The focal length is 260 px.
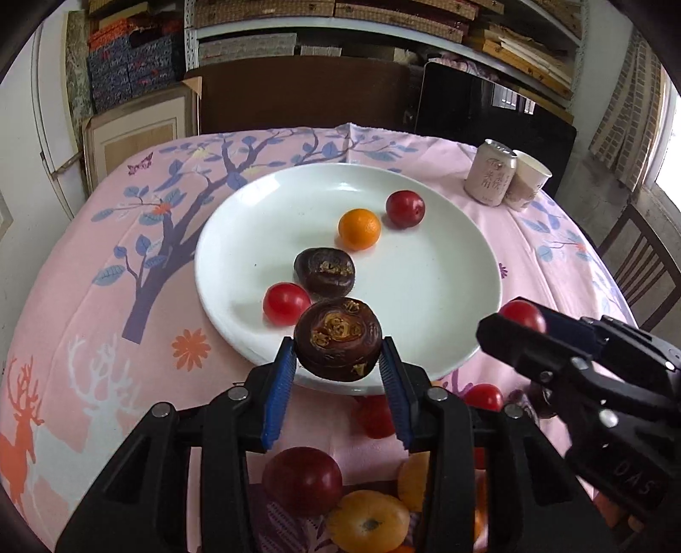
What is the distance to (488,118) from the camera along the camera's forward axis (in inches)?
31.71

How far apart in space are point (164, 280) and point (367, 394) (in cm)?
19.5

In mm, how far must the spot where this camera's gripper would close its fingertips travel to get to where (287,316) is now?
47

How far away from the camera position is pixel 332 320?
11.6 centimetres

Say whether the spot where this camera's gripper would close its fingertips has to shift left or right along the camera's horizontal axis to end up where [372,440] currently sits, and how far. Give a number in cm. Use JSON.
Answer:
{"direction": "right", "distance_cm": 2.3}

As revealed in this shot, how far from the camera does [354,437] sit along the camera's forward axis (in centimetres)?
14.0

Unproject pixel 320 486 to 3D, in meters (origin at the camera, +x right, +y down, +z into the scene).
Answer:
(-0.008, 0.097, 0.095)

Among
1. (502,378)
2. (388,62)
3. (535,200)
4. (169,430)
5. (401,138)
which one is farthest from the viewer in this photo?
(388,62)

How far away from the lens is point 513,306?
103mm

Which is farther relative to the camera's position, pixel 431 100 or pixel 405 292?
pixel 431 100

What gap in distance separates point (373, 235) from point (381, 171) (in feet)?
0.378

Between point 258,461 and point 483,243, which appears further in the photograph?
point 483,243

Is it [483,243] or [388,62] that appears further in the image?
[388,62]

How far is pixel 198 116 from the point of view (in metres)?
0.756

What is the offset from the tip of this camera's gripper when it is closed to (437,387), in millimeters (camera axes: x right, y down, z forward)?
(35, 2, -51)

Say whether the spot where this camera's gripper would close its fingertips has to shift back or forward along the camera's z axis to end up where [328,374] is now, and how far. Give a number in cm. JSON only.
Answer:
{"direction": "back", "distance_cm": 2.1}

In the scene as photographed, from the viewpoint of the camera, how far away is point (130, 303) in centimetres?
18.0

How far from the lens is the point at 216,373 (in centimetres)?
15.6

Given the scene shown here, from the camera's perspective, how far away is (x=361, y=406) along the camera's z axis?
0.136 m

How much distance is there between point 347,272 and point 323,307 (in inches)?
2.93

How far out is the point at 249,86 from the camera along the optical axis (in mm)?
751

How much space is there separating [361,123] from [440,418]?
107.9cm

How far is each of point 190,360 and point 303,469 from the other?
111mm

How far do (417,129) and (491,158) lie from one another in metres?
0.741

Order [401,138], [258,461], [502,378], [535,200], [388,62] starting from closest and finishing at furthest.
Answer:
[258,461], [502,378], [535,200], [401,138], [388,62]

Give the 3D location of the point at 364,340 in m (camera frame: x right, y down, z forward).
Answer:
(0.012, 0.026, 0.112)

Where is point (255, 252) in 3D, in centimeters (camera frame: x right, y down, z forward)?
(-7.1, -2.4, 22.1)
